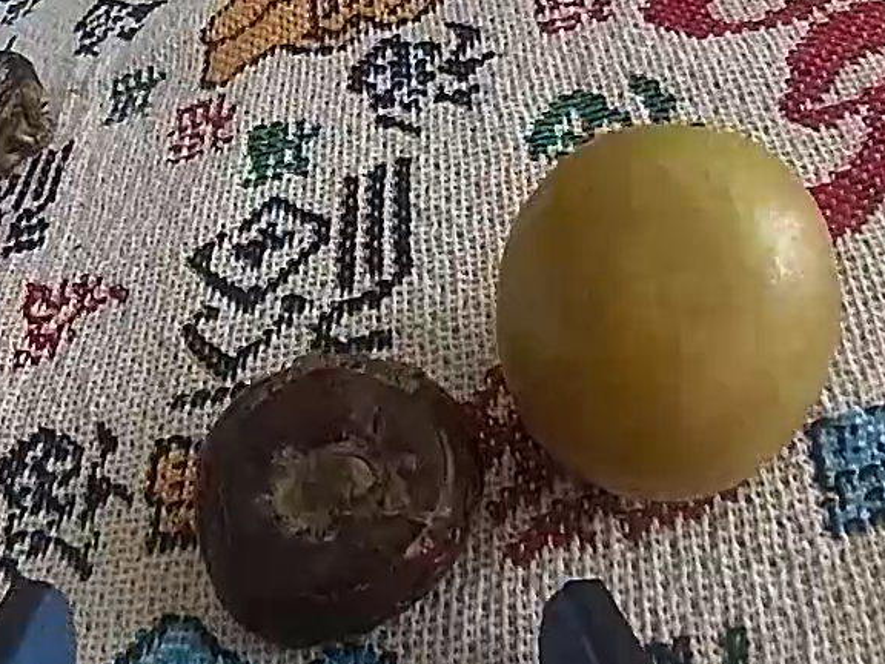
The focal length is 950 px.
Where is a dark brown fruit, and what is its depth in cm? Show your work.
Location: (343, 480)
Opposite edges: (203, 558), (466, 431)
Apparent size = √((466 - 203)² + (558 - 431)²) = 292 px
True size ≈ 4.4 cm
Distance = focal length × true size / apparent size = 950 × 4.4 / 292 = 14.3 cm
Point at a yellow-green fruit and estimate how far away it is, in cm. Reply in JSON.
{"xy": [667, 328], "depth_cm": 10.8}
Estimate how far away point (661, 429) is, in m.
0.111
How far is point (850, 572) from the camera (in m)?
0.115
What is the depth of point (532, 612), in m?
0.132
